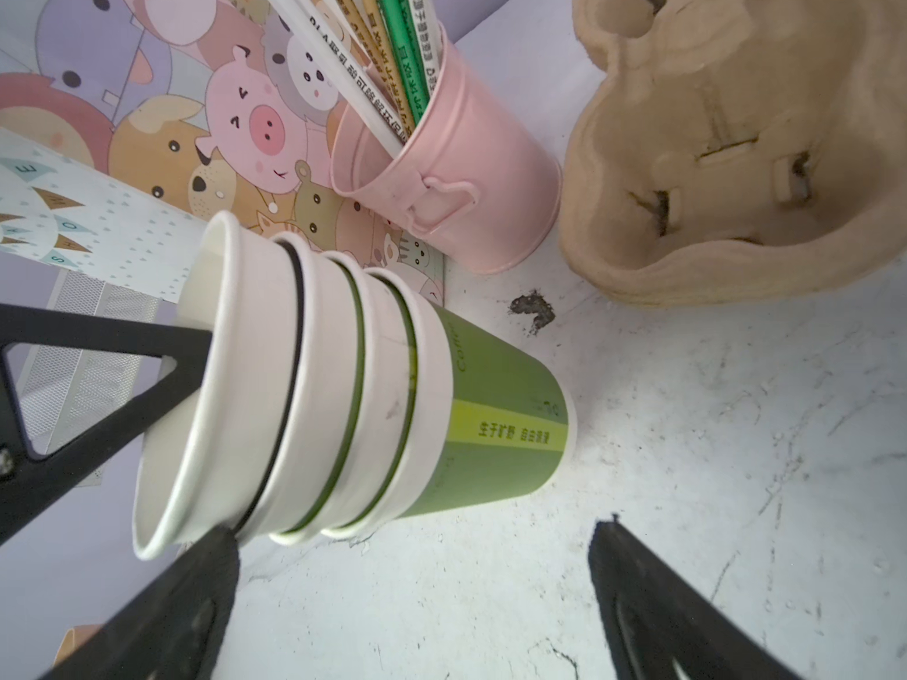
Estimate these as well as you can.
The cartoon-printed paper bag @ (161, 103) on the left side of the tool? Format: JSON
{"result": true}

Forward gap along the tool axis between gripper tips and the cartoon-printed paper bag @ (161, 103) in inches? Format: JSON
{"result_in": 5.3}

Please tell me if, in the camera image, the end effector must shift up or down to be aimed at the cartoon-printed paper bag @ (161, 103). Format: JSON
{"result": "up"}

